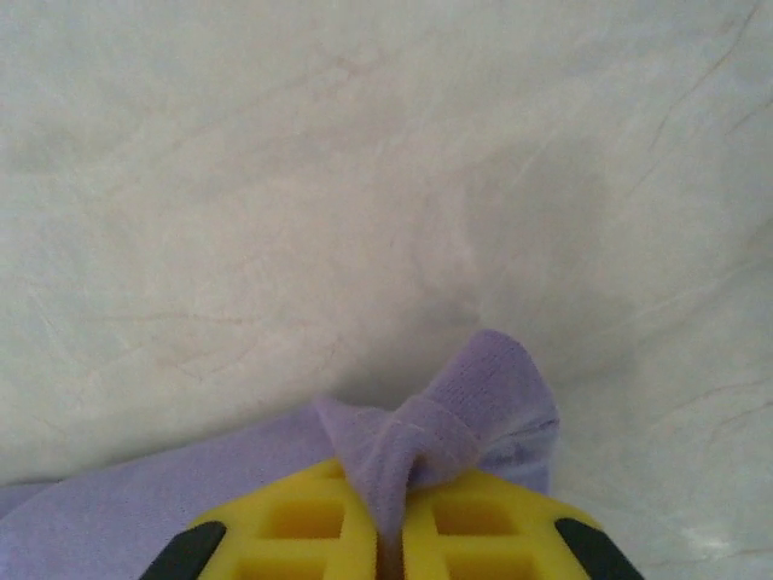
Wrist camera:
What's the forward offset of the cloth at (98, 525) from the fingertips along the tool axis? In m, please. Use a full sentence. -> Depth-wise, along the approach, the cloth lies in front of the fingers by 0.028 metres.
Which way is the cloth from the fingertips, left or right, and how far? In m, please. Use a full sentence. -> Relative to the jaws, the side-to-side position of the cloth is 0.087 metres left.
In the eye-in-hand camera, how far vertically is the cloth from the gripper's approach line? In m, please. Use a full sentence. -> The vertical component of the cloth's offset from the gripper axis, in the wrist image, is 0.053 metres down.
